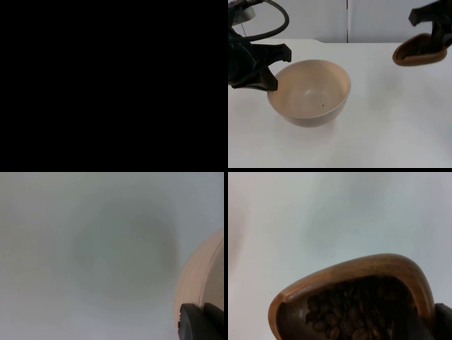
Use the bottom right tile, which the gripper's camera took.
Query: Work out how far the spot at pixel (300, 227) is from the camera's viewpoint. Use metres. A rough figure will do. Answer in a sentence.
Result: From the viewpoint of this photo, the spot at pixel (300, 227) is 0.32 m away.
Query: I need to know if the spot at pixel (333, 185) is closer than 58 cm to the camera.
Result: Yes.
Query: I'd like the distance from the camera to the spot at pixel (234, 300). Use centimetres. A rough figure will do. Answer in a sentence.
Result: Measured from the camera, the spot at pixel (234, 300) is 33 cm away.
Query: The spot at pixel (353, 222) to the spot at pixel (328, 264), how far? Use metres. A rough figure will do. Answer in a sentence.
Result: The distance separating the spot at pixel (353, 222) and the spot at pixel (328, 264) is roughly 0.07 m.
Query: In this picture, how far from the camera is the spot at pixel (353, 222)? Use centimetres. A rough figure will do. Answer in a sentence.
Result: From where the picture was taken, the spot at pixel (353, 222) is about 31 cm away.
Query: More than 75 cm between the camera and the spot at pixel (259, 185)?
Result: No.
